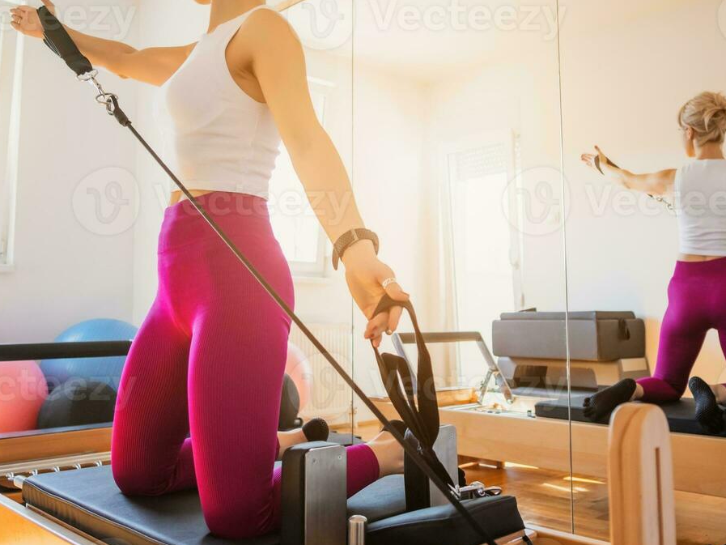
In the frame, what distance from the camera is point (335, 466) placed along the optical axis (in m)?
1.11

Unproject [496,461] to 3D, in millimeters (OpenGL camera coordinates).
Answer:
(411, -578, -2258)

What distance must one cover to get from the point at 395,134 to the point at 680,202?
1.16 meters

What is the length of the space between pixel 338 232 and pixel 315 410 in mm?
2221

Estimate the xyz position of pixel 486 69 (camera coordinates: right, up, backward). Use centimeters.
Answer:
(40, 67, -233)

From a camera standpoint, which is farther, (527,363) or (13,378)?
(13,378)

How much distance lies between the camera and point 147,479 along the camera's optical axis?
1392mm

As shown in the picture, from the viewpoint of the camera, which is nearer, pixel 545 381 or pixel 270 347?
pixel 270 347

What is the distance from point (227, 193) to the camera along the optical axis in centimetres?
124

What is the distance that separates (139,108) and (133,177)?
381 millimetres

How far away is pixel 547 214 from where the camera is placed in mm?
2143

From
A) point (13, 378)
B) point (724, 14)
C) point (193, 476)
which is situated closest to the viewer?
point (193, 476)

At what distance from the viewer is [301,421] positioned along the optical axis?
98.8 inches

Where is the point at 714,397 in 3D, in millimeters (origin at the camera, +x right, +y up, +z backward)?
(808, -285, -1674)

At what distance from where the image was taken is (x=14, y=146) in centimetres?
361

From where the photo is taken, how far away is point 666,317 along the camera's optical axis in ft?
5.95

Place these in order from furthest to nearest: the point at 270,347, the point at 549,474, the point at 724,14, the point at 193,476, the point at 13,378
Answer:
1. the point at 13,378
2. the point at 549,474
3. the point at 724,14
4. the point at 193,476
5. the point at 270,347

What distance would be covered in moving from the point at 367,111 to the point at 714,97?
1.39 meters

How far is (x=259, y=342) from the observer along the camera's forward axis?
1.17 m

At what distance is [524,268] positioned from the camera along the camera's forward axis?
2.21 m

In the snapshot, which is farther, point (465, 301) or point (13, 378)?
point (13, 378)

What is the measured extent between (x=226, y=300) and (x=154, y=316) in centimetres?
25

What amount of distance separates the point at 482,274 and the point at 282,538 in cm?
137
